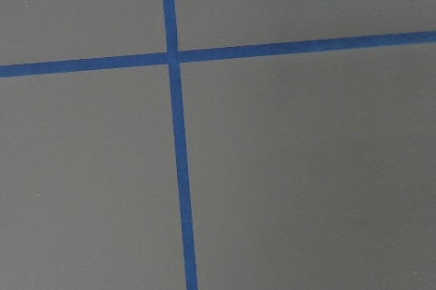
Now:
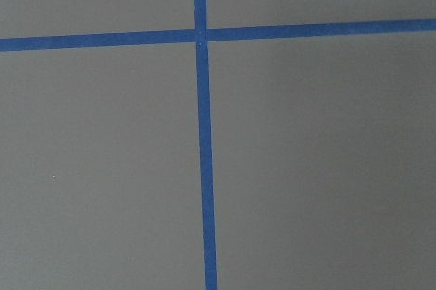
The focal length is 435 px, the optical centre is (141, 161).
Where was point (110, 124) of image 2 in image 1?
[90, 144]
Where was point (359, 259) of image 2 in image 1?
[333, 264]
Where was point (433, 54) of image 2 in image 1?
[394, 67]
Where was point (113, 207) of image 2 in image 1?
[96, 223]
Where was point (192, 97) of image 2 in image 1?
[166, 115]
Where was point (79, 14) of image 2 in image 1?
[57, 41]
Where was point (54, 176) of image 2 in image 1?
[39, 195]
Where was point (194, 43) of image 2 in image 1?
[166, 65]
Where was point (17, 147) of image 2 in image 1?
[2, 169]
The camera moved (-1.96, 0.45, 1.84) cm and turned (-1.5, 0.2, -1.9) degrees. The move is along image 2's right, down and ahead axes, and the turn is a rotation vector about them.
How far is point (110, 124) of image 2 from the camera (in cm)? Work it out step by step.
Same point in image 1: (90, 144)
Lens distortion: small
Without the rotation = (90, 144) rotated by (1.5, -0.2, 1.9) degrees = (89, 131)
Disparity in x = 89 - 110 = -21 px
Pixels from centre = 89 - 141 = -52 px
Depth = (focal length · move right - pixels from centre · move ahead) / disparity = (435 · (-1.96) - (-52) · 1.84) / (-21) = (-852.6 - (-95.68)) / (-21) = -756.92 / (-21) = 36.0 cm
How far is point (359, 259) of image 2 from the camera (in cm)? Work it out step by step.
Same point in image 1: (333, 264)
Lens distortion: small
Without the rotation = (333, 264) rotated by (1.5, -0.2, 1.9) degrees = (327, 258)
Disparity in x = 327 - 359 = -32 px
Pixels from centre = 327 - 141 = 186 px
Depth = (focal length · move right - pixels from centre · move ahead) / disparity = (435 · (-1.96) - 186 · 1.84) / (-32) = (-852.6 - 342.24) / (-32) = -1194.84 / (-32) = 37.3 cm
